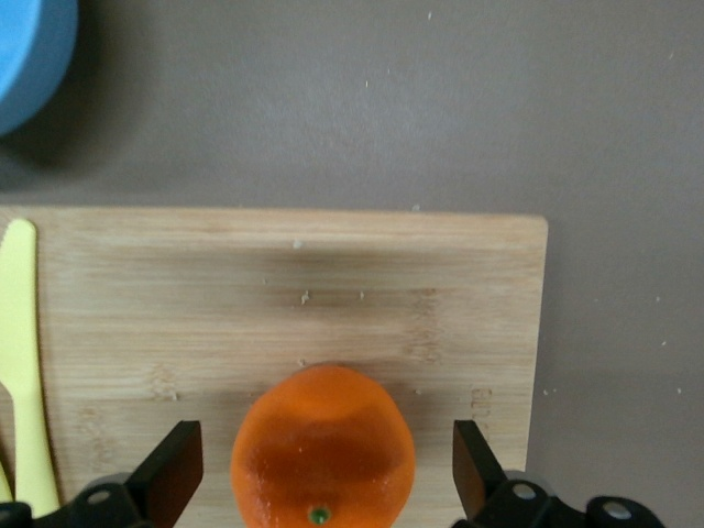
the blue bowl at (37, 28) vertical alignment error from the gripper axis, hand camera: 5.6 in up
the blue bowl at (37, 28) sideways correction: 3.6 in left
the orange at (323, 455) distance (gripper tips): 0.6 in
the blue bowl at (37, 28) depth: 5.4 in
